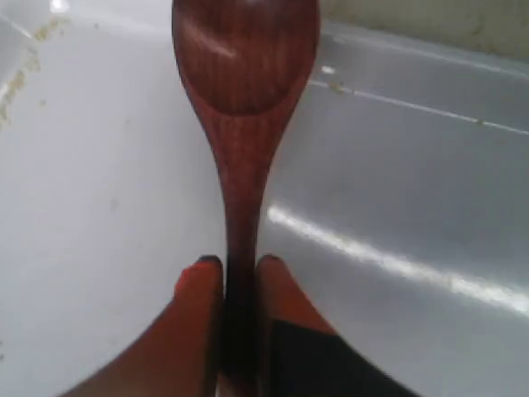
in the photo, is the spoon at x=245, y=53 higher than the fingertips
Yes.
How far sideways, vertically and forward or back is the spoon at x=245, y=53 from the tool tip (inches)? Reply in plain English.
Shift 0.0 in right, 2.4 in up and 0.3 in forward.
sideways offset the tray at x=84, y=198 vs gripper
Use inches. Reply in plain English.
It comes to 2.1 in left.
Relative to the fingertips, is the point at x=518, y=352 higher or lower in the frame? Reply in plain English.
The point at x=518, y=352 is lower in the frame.
